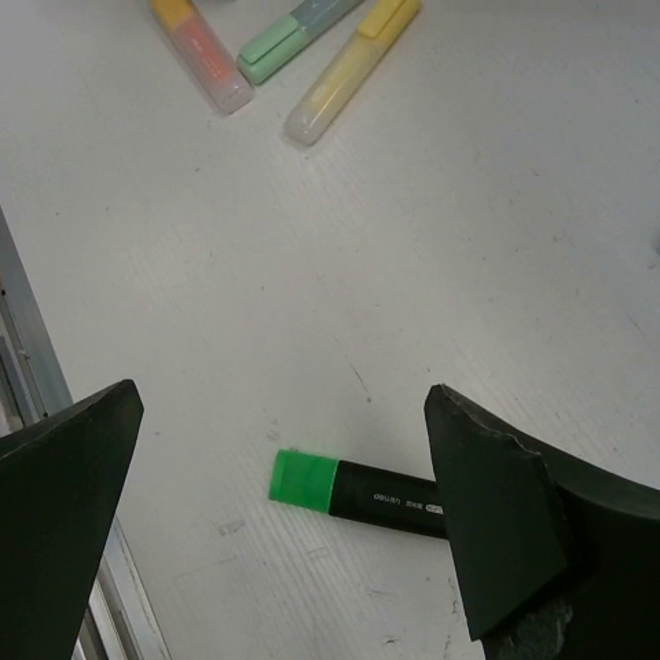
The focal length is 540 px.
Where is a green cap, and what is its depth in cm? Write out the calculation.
Position in the image: (301, 481)
Edges: (272, 474), (331, 486)
Apparent size = √((331 - 272)² + (486 - 474)²) = 60 px
Actual size ≈ 3.0 cm
Distance = focal length × actual size / apparent size = 540 × 3.0 / 60 = 27.0 cm
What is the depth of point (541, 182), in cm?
29.5
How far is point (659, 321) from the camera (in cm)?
26.4
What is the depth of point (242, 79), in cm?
35.1
